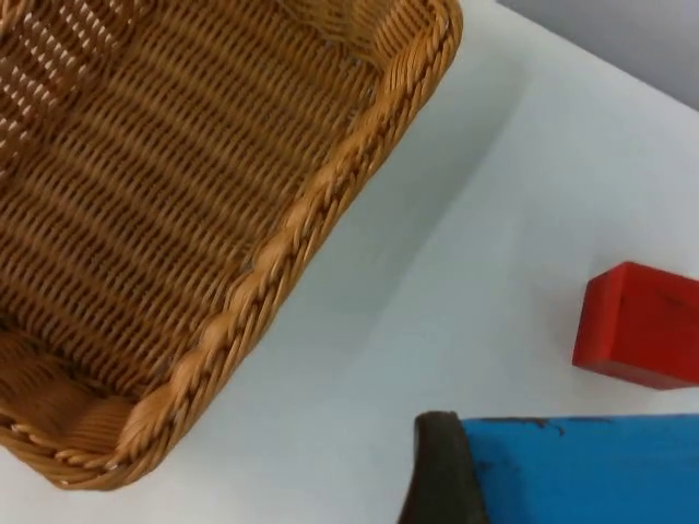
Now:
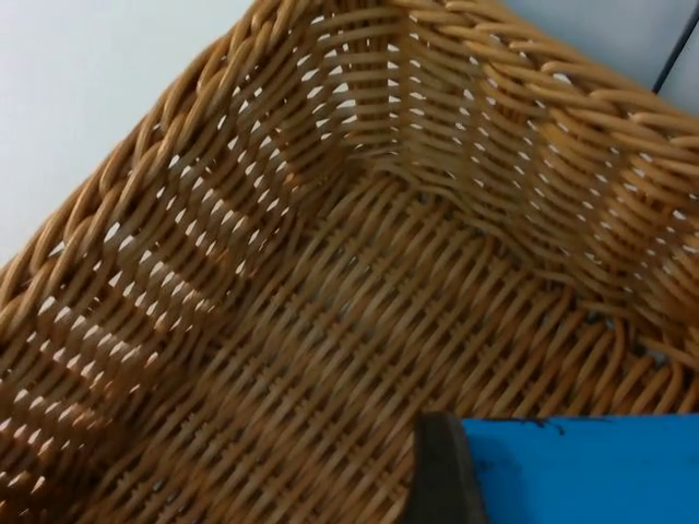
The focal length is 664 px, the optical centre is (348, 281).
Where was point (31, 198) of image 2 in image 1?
out of view
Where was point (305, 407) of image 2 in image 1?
[173, 94]
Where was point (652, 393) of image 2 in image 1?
[352, 78]
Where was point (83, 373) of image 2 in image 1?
[46, 66]
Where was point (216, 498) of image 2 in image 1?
[127, 141]
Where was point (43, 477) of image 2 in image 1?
[25, 130]
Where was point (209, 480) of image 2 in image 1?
[122, 133]
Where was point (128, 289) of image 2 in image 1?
[68, 18]
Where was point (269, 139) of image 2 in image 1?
out of view
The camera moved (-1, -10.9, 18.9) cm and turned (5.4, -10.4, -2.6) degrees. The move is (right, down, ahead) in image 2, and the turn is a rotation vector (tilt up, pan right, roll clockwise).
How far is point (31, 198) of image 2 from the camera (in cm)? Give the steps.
Match in image 1: out of view, so can't triangulate
Depth ≈ 25.0 cm
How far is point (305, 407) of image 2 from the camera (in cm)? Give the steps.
Match in image 1: (173, 94)
Lens distortion: small
With the camera's turn undone = (173, 94) rotated by (-5.4, 10.4, 2.6) degrees = (306, 160)
Disparity in y = 160 - 407 = -247 px
Pixels from centre = 160 - 281 = -121 px
Depth = (focal length × move down - pixels from centre × move ahead) / disparity = (664 × (-10.9) - (-121) × 18.9) / (-247) = (-7237.6 - (-2286.9)) / (-247) = -4950.7 / (-247) = 20.0 cm
